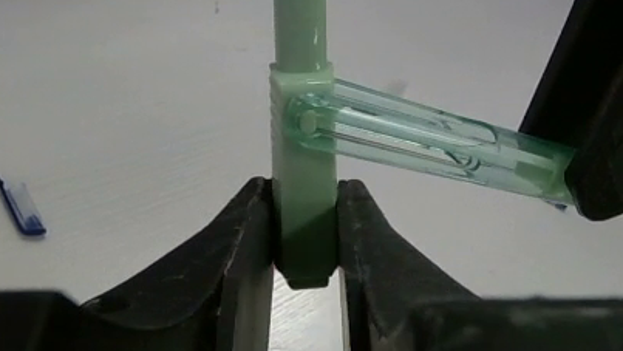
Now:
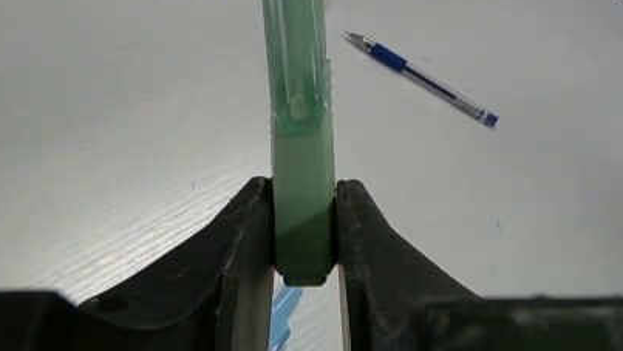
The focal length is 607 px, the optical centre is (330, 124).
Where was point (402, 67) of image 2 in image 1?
hidden
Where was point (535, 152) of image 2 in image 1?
[606, 234]
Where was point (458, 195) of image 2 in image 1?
[534, 276]
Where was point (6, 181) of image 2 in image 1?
[118, 253]
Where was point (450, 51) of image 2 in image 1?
hidden
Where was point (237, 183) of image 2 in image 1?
hidden
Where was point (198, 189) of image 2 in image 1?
hidden
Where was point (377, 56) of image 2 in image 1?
hidden
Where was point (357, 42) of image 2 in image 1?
hidden
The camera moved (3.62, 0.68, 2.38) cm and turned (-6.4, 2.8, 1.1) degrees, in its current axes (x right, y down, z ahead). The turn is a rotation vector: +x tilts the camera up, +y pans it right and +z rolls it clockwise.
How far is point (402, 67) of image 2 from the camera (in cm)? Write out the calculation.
Match in image 1: hidden, so can't triangulate
Estimated depth ≈ 47.6 cm
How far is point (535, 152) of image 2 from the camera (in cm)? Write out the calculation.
Match in image 1: (606, 234)
Lens distortion: small
With the camera's turn undone = (606, 234) rotated by (6.4, -2.8, -1.1) degrees = (569, 159)
Parallax in x = 569 - 535 = 34 px
Pixels from centre = 569 - 330 = 239 px
Depth = (focal length · move right - pixels from centre · move ahead) / parallax = (607 · 3.62 - 239 · 2.38) / 34 = (2197.34 - 568.82) / 34 = 1628.52 / 34 = 47.9 cm
